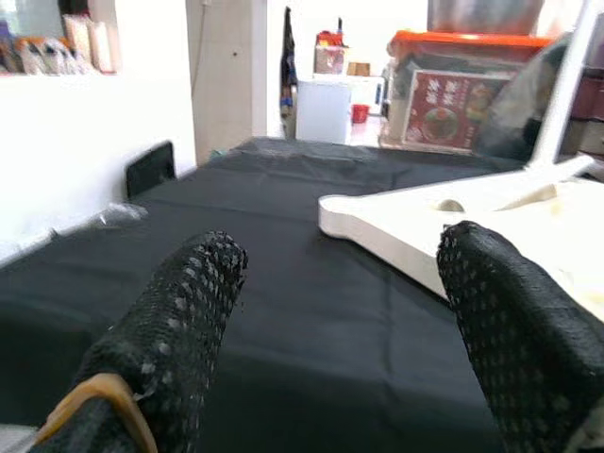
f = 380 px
Is the separation between the surface at <198, 265> and the camera under 18 cm?
yes
Estimate the distance from the camera to the surface at <387, 314>. (Unit: cm)
29.6 cm
I need to know: is the surface at <566, 366> over 10 cm from the camera?
no
Tell me how far it is between the surface at <387, 314> and the surface at <198, 265>. (Unit: cm)
24.3 cm
distance camera the surface at <377, 246>
(Unit: cm)
37.1 cm
Range to the surface at <5, 80> (cm)?
86.5 cm
Distance between the surface at <5, 80> and the surface at <440, 109> please
(Unit: cm)
96.4 cm
